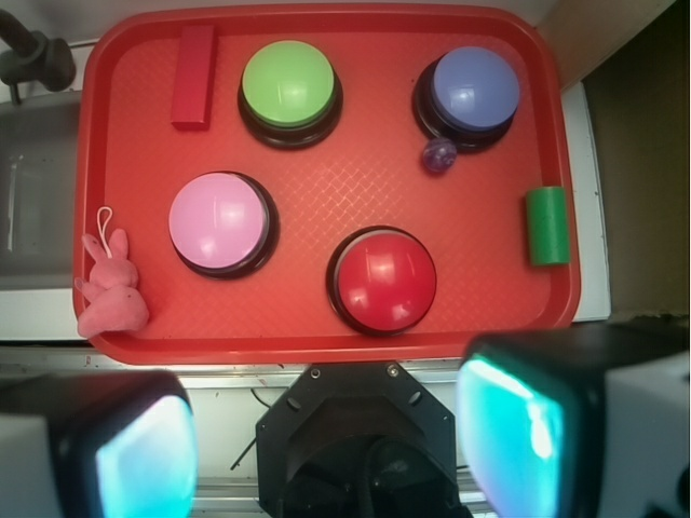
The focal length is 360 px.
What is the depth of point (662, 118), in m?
0.240
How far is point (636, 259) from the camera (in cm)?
27.8
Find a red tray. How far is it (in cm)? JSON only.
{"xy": [325, 340], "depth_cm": 29.1}
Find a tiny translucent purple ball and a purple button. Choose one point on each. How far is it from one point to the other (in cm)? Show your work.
Tiny translucent purple ball: at (437, 157), depth ≈ 28.3 cm
Purple button: at (472, 91), depth ≈ 27.2 cm
Gap across the image ≈ 5.6 cm
Depth gap = 28.3 - 27.2 = 1.1 cm
Distance = √(gap across the image² + depth gap²) = √(5.6² + 1.1²) = 5.7 cm
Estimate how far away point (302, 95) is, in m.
0.278
